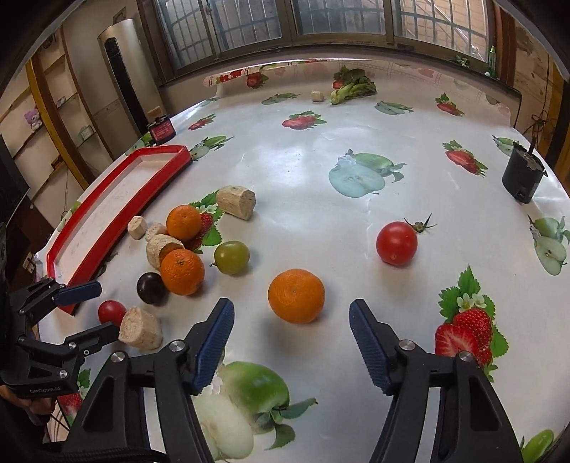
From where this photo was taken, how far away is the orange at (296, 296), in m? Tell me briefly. Estimated at 0.124 m.
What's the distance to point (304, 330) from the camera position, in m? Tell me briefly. Maybe 0.136 m.
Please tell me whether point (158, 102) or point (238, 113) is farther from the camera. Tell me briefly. Point (158, 102) lies farther out.
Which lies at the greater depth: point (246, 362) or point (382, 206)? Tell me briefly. Point (382, 206) is more distant.
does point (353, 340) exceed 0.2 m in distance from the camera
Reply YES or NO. NO
